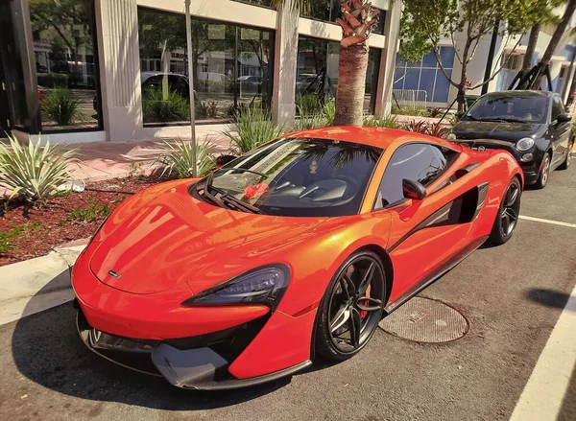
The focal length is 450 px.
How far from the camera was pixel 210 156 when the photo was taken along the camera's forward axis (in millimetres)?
6980

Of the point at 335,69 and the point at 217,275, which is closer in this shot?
the point at 217,275

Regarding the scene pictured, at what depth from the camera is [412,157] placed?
3.74m

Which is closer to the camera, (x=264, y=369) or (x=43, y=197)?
(x=264, y=369)

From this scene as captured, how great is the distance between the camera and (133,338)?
7.57 feet

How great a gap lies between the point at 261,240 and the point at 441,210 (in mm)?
1705

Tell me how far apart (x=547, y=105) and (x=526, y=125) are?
85 centimetres

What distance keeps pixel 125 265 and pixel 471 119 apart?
7.65 meters

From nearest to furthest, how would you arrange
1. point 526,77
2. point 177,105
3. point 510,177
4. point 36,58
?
point 510,177 < point 36,58 < point 177,105 < point 526,77

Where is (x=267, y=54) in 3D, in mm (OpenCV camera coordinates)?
(-598, -4536, 13117)

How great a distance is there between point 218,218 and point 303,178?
785mm

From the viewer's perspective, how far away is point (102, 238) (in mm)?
3031

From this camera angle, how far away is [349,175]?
3.31 m

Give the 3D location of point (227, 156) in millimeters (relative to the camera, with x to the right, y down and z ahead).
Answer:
(-594, -523, 4406)

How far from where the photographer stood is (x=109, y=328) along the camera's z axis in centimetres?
236

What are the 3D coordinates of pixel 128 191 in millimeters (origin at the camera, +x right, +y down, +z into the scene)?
(-2195, -264, 6215)

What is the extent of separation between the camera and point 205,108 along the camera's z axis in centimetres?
1216

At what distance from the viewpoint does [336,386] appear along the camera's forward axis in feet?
8.59

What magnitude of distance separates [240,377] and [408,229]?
5.30 feet

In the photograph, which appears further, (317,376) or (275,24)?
(275,24)

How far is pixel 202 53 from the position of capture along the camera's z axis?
11.5 meters

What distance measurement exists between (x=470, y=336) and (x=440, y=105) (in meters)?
28.5

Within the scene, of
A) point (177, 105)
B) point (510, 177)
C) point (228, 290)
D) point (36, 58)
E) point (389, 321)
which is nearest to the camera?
point (228, 290)
